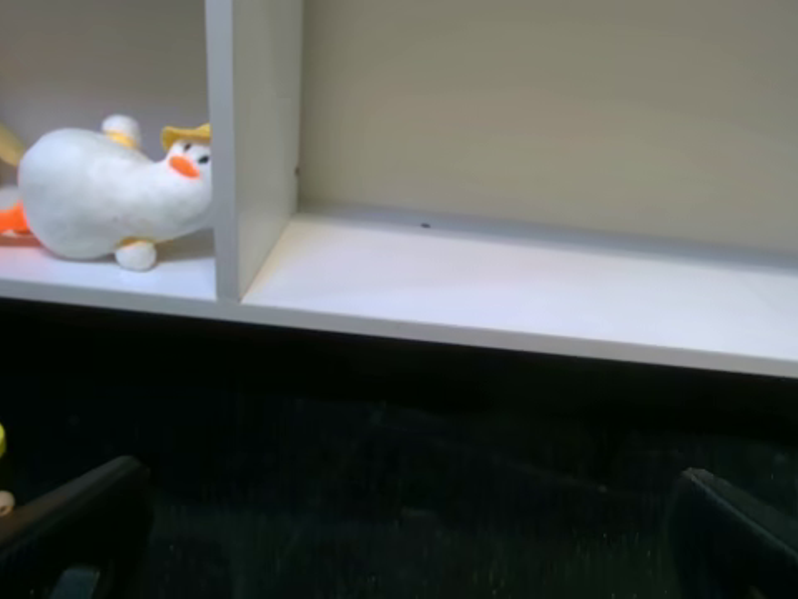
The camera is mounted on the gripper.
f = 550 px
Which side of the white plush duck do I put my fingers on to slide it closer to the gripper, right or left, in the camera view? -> left
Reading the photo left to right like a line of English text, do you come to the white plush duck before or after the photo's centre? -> before
